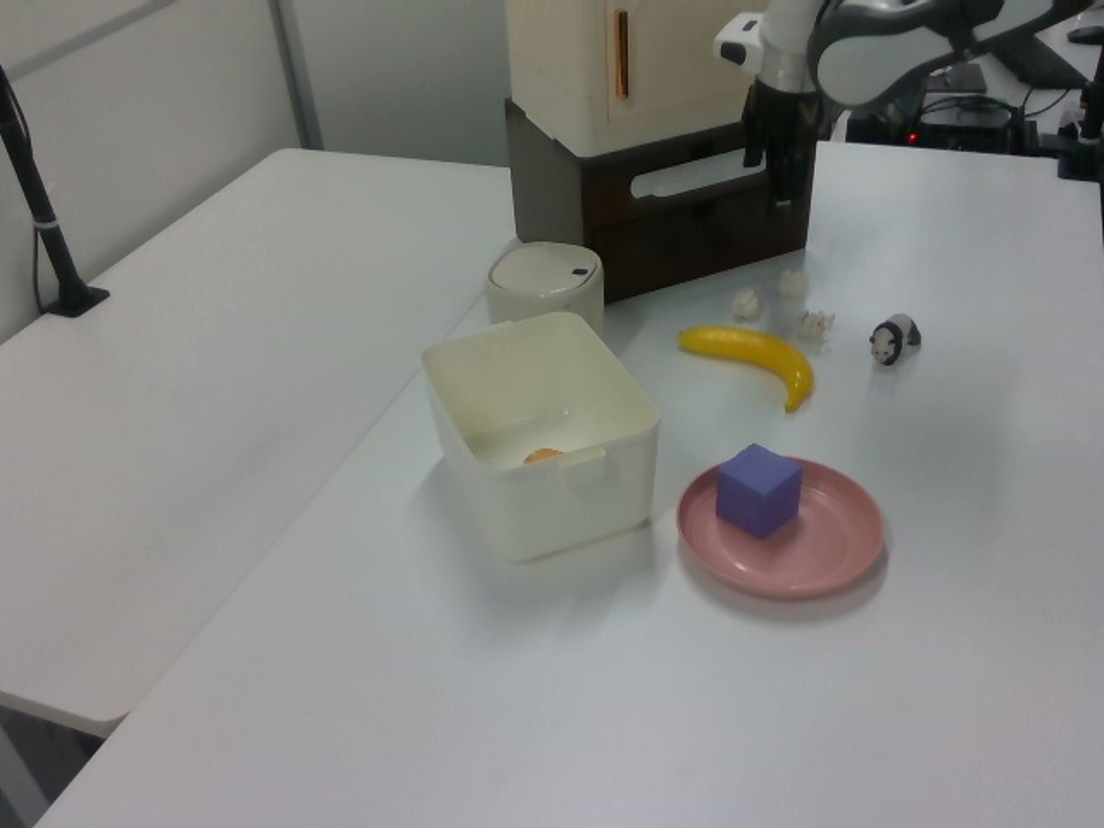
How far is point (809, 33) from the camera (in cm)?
107.4
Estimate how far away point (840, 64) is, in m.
0.978
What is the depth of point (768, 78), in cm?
113.1
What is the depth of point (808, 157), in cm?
117.5
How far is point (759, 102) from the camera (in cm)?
117.0
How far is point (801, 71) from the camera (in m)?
1.106
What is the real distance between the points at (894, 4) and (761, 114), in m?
0.224
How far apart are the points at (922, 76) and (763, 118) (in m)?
0.235
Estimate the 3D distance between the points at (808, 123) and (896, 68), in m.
0.219
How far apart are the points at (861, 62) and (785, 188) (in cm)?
24.0
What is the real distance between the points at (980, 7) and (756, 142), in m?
0.404
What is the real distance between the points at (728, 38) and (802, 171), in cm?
16.8
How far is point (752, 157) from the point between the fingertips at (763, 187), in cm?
4.4
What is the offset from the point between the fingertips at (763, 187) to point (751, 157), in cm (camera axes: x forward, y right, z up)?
1.5, -1.2, 4.0
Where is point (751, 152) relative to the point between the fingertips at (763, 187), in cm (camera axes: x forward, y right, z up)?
0.9, -1.3, 4.4
